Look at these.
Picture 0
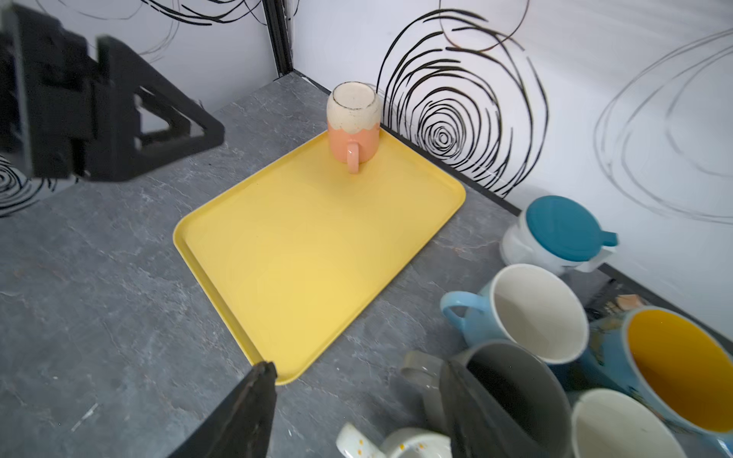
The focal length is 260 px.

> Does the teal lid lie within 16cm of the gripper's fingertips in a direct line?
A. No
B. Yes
A
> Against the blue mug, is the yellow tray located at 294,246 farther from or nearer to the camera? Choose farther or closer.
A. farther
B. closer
A
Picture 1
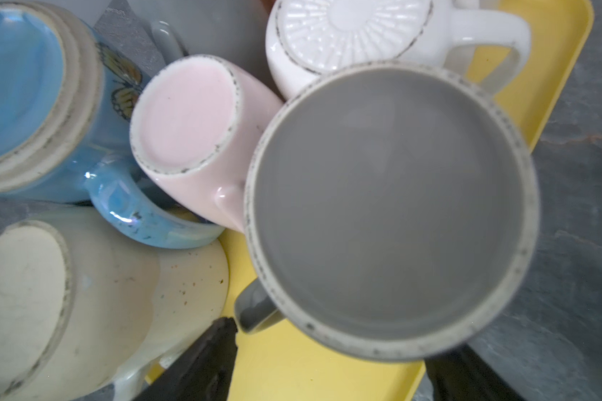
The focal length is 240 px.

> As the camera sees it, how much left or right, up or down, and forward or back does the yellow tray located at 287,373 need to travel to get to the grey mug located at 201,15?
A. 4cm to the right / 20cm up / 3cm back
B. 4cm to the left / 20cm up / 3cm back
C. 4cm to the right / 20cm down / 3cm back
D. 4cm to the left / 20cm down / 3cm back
B
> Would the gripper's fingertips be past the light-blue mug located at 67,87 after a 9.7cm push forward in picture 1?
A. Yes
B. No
A
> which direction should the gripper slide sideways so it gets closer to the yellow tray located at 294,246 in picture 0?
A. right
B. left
B
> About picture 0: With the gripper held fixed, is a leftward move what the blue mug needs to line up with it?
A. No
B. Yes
B
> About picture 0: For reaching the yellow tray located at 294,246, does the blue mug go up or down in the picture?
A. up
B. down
A
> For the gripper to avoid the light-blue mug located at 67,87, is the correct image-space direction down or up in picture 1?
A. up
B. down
B
